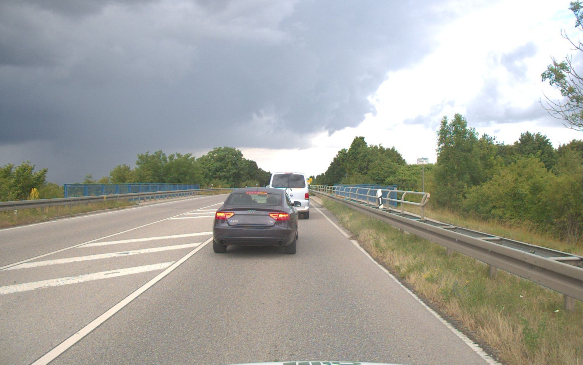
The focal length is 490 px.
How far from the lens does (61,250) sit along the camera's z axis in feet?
35.9

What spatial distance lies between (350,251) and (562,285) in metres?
6.62

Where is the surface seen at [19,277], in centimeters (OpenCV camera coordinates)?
(-442, 150, 784)

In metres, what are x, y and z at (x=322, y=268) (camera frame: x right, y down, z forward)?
(0.47, 1.54, 8.95)

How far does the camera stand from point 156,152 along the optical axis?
58.8 meters

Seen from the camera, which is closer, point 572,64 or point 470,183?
point 572,64

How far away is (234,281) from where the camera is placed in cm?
767

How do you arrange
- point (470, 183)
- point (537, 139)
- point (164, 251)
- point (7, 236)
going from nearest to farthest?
1. point (164, 251)
2. point (7, 236)
3. point (470, 183)
4. point (537, 139)

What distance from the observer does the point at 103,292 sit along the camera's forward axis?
22.4 ft

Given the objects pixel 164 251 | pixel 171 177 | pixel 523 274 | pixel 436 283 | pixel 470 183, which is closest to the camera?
pixel 523 274

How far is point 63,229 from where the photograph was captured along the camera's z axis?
15.8 meters

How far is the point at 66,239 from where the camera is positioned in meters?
13.1

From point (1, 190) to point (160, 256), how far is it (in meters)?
14.9

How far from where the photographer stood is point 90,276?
801 cm

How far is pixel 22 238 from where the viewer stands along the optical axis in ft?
42.7

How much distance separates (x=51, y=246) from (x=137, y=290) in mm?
5948

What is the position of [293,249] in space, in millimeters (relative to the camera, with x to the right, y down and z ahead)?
(-51, 1435, 10563)

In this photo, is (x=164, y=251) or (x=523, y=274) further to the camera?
(x=164, y=251)

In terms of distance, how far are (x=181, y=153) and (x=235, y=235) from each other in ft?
175

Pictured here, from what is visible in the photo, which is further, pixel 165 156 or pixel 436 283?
pixel 165 156

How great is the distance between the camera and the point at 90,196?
79.1 feet

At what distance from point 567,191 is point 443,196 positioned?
31.0ft

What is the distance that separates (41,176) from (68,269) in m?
19.7
